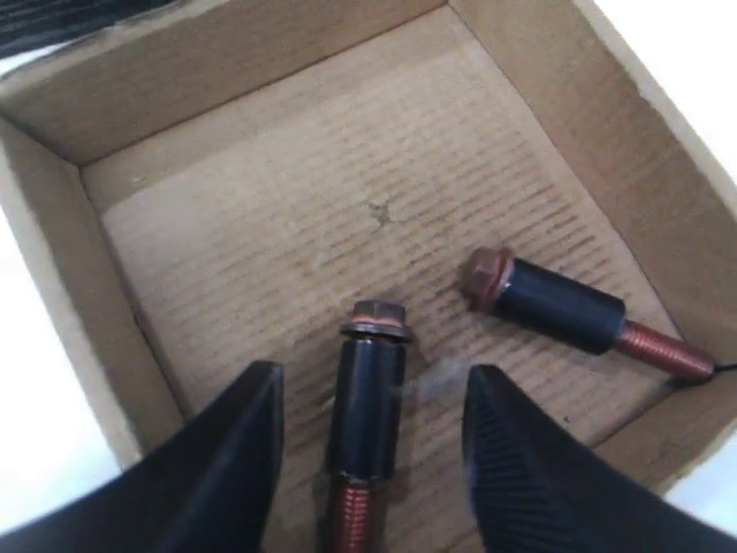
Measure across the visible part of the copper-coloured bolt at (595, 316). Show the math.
Actual size ≈ 7.5 cm
Endpoints: (464, 269), (712, 359)
Size in pixels = √((712 − 464)² + (359 − 269)²) = 264 px
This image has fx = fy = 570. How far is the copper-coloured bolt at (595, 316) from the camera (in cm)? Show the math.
Distance = focal length × actual size / size in pixels = 570 × 7.5 / 264 = 16.2 cm
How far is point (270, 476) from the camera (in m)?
0.12
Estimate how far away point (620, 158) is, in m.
0.17
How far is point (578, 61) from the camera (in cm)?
16.4
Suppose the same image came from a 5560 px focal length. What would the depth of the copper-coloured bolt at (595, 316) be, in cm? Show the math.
Distance = focal length × actual size / size in pixels = 5560 × 7.5 / 264 = 158.0 cm
